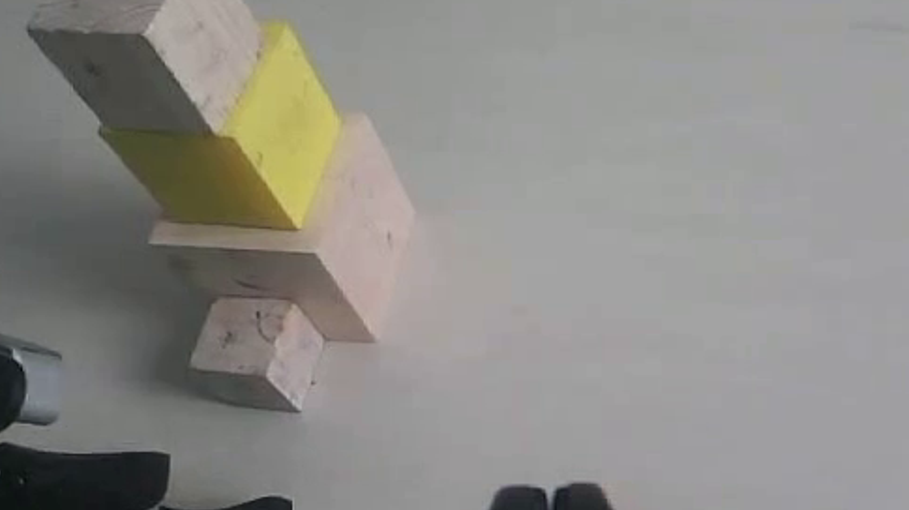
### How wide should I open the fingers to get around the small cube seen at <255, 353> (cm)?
5.3 cm

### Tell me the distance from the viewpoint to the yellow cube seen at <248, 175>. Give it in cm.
35.8 cm

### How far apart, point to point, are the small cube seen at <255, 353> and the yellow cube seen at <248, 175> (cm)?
9.4 cm

